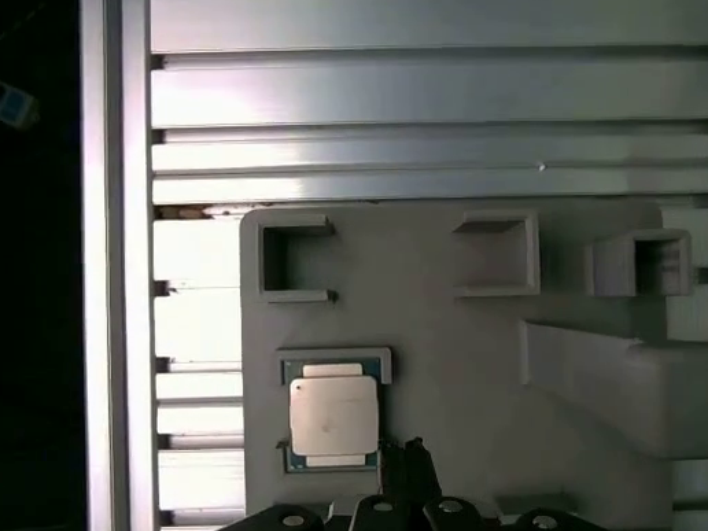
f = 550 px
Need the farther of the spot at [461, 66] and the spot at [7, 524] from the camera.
the spot at [7, 524]
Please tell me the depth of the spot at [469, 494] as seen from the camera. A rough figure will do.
27 cm
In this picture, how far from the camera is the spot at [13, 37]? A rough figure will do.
115 cm
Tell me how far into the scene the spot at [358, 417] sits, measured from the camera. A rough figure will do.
26 cm
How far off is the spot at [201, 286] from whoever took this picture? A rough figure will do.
29 cm
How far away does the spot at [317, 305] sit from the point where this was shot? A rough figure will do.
28 cm
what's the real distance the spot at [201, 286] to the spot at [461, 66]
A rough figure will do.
18 cm
